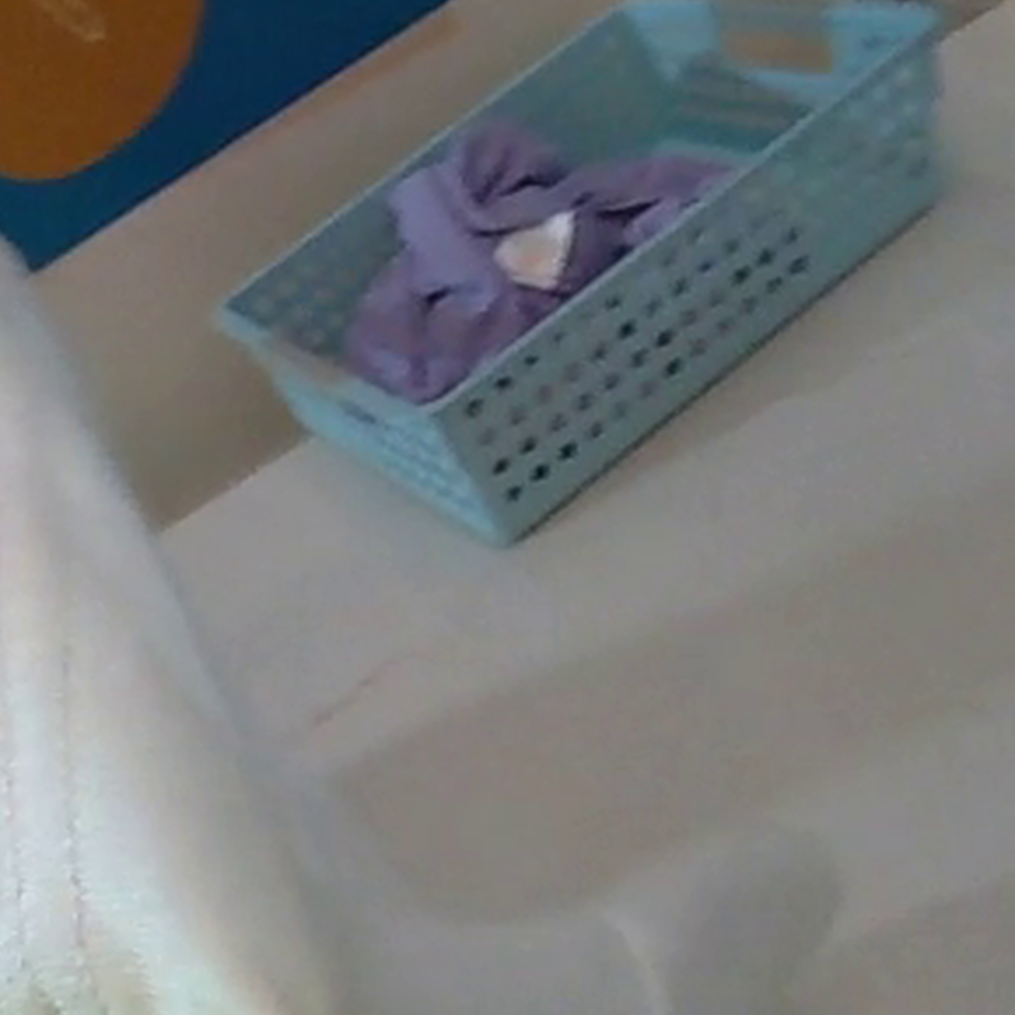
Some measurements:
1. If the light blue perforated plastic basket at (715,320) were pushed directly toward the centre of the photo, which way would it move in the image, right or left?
Left
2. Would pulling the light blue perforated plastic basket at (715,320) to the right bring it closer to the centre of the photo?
No
